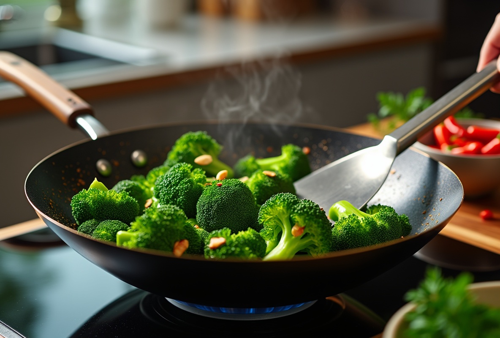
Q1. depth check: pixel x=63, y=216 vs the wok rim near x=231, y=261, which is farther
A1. Pixel x=63, y=216.

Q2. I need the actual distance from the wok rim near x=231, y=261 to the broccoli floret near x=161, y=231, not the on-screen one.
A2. Around 6.3 centimetres.

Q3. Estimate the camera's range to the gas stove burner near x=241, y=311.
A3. Around 60.0 centimetres.

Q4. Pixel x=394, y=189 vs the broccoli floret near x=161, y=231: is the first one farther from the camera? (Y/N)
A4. Y.

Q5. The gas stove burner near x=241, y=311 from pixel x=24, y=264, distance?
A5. Around 20.0 centimetres.

